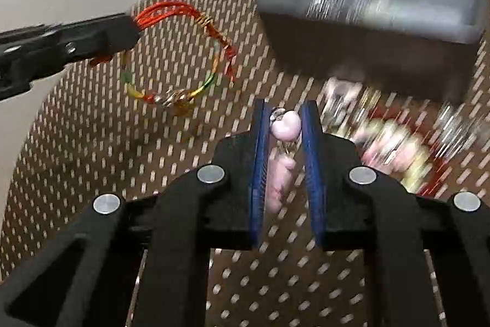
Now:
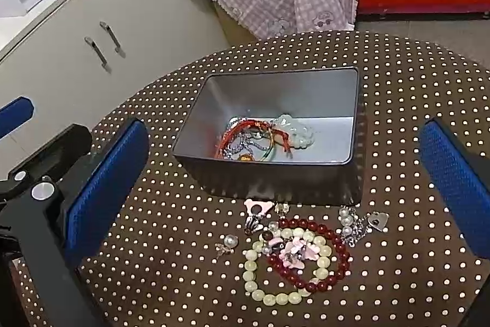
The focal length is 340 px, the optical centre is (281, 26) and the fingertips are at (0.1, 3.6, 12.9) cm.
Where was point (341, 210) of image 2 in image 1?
[442, 109]
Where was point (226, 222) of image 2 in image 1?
[300, 103]
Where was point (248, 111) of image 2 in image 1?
out of view
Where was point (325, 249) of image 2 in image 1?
[421, 152]
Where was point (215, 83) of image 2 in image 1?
out of view
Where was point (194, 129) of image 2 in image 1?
out of view
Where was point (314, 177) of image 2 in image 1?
[414, 64]
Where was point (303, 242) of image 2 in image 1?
[396, 139]
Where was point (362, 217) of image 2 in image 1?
[466, 122]
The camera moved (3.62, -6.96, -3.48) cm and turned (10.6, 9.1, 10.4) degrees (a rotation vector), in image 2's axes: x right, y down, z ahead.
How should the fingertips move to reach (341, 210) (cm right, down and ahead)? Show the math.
Same point in image 1: (442, 109)
Lens distortion: too large to triangulate
Estimated depth ≈ 23.0 cm
Right of the camera ≈ 4.6 cm
Down from the camera ≈ 14.1 cm
Offset = (right, down, depth) - fingertips = (4.6, 14.1, 23.0) - (0.1, 3.6, 12.9) = (4.5, 10.5, 10.1) cm
Between the fingers? no
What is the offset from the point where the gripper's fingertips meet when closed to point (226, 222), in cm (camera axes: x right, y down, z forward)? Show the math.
Same point in image 1: (300, 103)
Lens distortion: too large to triangulate
Estimated depth ≈ 25.0 cm
Right of the camera ≈ -4.6 cm
Down from the camera ≈ 16.6 cm
Offset = (right, down, depth) - fingertips = (-4.6, 16.6, 25.0) - (0.1, 3.6, 12.9) = (-4.7, 13.0, 12.1) cm
Between the fingers? no
